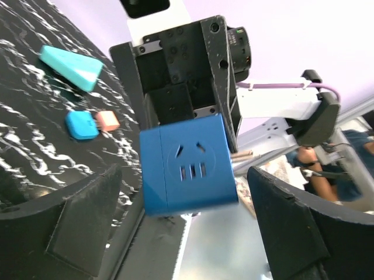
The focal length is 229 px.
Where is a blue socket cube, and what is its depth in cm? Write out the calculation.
Pixel: (187, 166)
Opposite edges: (142, 175), (230, 157)
Size in pixels = √((230 - 142)² + (175 - 157)²) = 90 px
True size ≈ 5.3 cm
Depth = focal length · true size / size in pixels = 229 · 5.3 / 90 = 13.5 cm
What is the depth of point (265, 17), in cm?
63.9
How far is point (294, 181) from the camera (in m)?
1.32
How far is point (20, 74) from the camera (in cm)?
47.5
